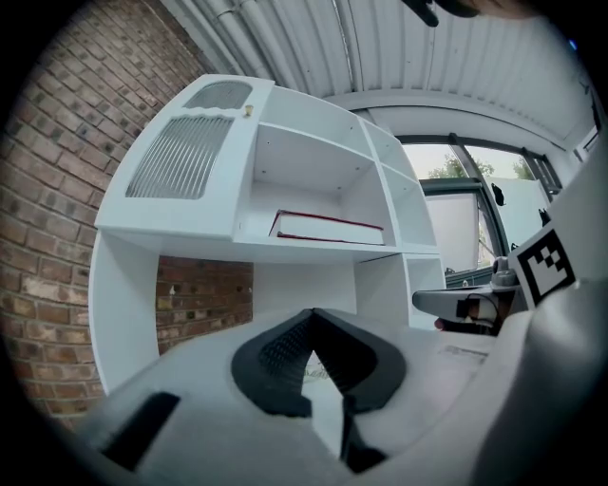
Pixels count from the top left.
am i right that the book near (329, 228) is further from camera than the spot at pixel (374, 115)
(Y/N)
N
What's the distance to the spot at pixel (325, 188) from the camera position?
roughly 58.5 cm
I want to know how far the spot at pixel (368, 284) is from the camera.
roughly 46.1 cm
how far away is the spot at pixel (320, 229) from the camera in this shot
roughly 27.6 cm
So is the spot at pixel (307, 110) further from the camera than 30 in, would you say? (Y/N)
N
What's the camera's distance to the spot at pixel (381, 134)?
roughly 58.4 cm
